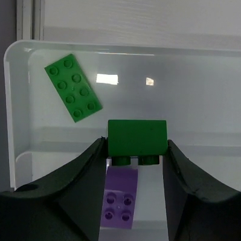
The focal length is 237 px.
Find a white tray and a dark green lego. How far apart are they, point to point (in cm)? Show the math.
White tray: at (152, 51), depth ≈ 24.5 cm
Dark green lego: at (137, 138), depth ≈ 12.6 cm
Gap in the image plane ≈ 7.9 cm
Depth gap = 24.5 - 12.6 = 11.9 cm
Straight-line distance = √(gap in the image plane² + depth gap²) = √(7.9² + 11.9²) = 14.3 cm
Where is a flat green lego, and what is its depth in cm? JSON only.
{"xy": [74, 88], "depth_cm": 23.9}
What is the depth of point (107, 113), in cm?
25.5
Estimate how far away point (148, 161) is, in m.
0.130
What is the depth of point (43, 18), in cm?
23.9
